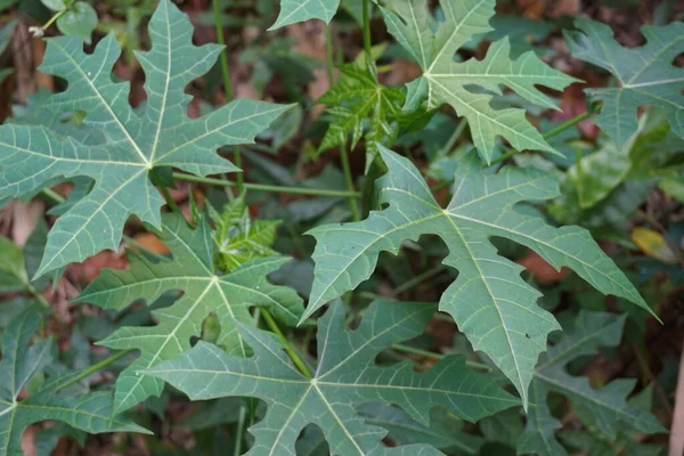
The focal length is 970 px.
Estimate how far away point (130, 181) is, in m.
0.482
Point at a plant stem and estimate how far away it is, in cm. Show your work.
Location: (269, 186)
Edge pixels: (173, 177), (360, 195)
Span in the image = √((360 − 173)² + (195 − 177)²) = 188 px
Actual span ≈ 11.0 cm
Distance = focal length × actual span ÷ span in the image = 970 × 11.0 ÷ 188 = 56.8 cm
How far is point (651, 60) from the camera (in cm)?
53.8
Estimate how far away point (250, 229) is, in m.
0.517
